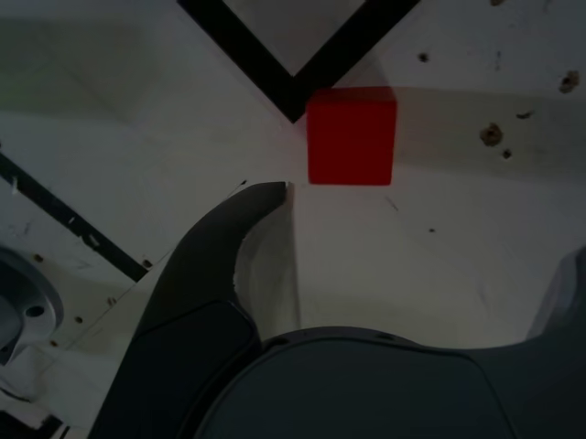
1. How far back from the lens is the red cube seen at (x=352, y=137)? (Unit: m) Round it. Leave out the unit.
0.16
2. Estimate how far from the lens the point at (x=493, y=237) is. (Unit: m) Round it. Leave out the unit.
0.22
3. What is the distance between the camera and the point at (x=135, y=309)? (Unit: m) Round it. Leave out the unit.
0.31
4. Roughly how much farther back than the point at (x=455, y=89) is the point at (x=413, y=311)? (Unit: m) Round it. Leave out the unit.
0.07
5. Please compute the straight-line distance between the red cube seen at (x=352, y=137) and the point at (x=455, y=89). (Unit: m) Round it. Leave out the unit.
0.07
